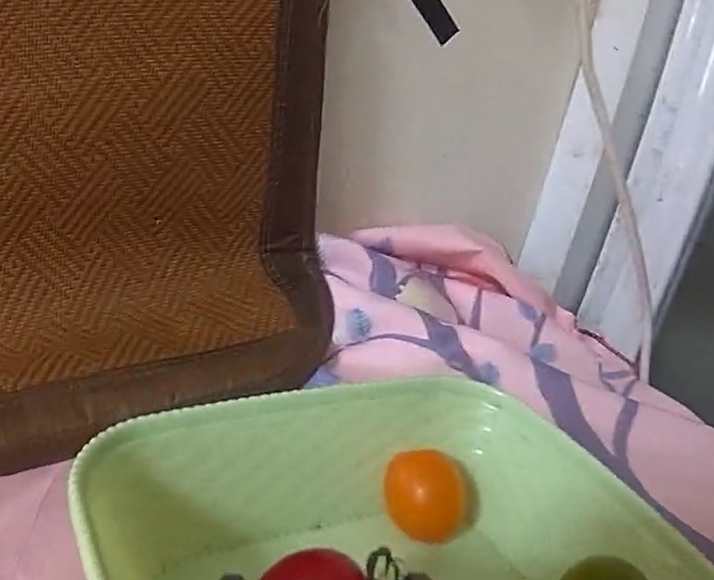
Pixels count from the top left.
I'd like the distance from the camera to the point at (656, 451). Maybe 34.6 centimeters.
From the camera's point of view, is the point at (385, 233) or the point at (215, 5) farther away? The point at (385, 233) is farther.
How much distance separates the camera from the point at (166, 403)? I'd estimate 29.7 centimeters.
